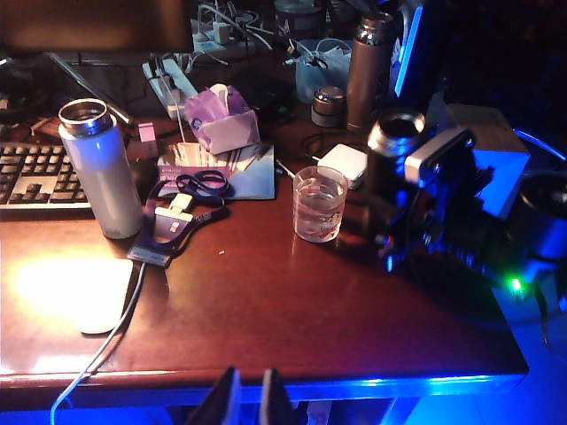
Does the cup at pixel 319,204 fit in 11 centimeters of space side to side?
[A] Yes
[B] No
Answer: [A] Yes
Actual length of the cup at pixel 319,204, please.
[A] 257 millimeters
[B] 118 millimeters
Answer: [B] 118 millimeters
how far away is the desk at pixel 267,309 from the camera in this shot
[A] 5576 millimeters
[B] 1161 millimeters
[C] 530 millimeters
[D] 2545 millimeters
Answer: [C] 530 millimeters
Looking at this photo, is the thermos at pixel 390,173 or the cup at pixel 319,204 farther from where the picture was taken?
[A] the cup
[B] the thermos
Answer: [A] the cup
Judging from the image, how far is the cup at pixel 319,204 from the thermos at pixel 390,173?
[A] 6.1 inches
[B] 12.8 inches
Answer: [A] 6.1 inches
